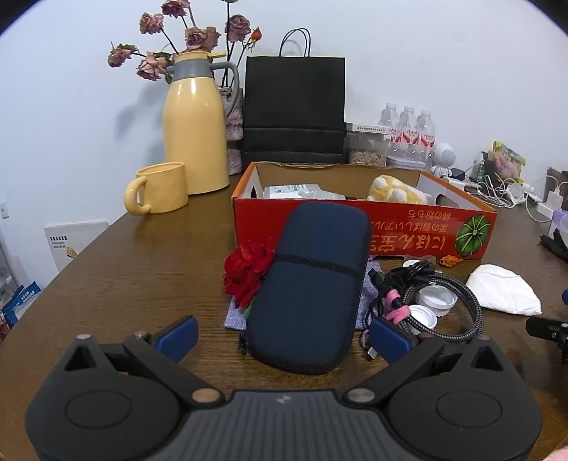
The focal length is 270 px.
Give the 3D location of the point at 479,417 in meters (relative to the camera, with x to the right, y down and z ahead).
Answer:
(0.047, 0.039, 0.042)

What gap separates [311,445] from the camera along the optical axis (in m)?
0.044

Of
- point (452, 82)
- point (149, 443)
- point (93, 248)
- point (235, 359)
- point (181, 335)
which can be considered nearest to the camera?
point (149, 443)

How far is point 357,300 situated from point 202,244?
0.712 feet

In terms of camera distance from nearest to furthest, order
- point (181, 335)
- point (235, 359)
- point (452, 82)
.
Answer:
point (181, 335), point (235, 359), point (452, 82)

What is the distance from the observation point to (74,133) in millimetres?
648

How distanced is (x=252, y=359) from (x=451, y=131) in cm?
90.8

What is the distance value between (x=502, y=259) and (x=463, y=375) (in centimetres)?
35.3

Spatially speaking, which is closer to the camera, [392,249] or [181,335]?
[181,335]

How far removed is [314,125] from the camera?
59.6 cm

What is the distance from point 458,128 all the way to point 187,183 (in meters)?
0.849

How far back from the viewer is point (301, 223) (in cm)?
21.2

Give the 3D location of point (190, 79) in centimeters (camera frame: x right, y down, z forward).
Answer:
(-18.7, -35.1, 41.5)

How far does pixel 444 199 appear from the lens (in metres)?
0.374

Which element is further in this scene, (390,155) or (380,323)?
(390,155)

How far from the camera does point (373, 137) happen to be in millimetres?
584

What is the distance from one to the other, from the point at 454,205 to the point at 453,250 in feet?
0.381

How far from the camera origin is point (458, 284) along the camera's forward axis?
0.658 ft

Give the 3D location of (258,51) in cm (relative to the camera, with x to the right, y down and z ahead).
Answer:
(-7.4, -57.7, 57.9)

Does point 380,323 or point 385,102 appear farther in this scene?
point 385,102

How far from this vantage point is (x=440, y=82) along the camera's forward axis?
0.599m

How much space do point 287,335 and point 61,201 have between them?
1.124 m

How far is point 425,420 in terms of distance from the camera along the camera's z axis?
0.046 metres
